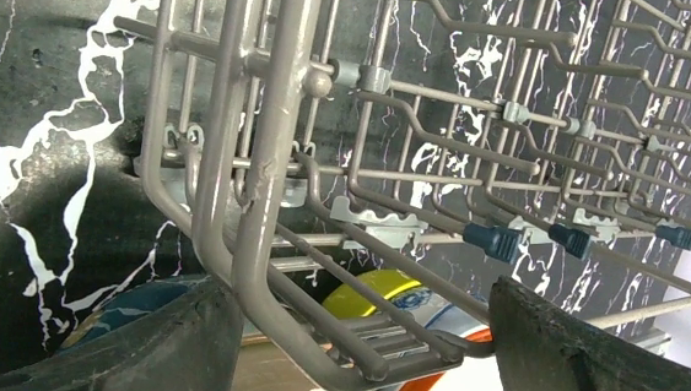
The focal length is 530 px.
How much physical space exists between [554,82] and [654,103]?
0.578 feet

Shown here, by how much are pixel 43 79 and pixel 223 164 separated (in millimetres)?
135

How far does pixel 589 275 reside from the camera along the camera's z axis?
1.726ft

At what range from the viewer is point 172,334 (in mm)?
98

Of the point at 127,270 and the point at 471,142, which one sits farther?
the point at 471,142

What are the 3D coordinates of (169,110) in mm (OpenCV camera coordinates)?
(-72, -35, 226)

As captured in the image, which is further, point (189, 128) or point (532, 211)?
point (532, 211)

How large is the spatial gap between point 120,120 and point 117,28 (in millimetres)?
35

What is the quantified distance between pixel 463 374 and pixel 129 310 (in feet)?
0.459

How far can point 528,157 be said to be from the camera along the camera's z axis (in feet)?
1.297

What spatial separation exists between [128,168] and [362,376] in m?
0.158

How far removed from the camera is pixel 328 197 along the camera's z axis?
29.0 cm

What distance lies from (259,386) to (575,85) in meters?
0.349

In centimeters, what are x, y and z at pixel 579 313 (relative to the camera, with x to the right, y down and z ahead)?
(24.9, 12.5, 54.3)

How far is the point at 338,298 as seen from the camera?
11.53 inches

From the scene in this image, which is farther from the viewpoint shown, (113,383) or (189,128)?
(189,128)

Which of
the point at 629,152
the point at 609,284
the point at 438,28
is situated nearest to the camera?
the point at 438,28

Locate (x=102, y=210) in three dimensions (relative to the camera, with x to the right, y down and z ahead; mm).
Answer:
(-101, 6, 226)

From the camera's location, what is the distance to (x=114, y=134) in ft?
0.720

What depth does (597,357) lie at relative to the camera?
8.2cm

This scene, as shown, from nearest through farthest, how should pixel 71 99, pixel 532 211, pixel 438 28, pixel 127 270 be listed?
1. pixel 71 99
2. pixel 127 270
3. pixel 438 28
4. pixel 532 211

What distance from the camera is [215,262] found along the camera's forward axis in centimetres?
10.7

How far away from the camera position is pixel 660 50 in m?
0.449
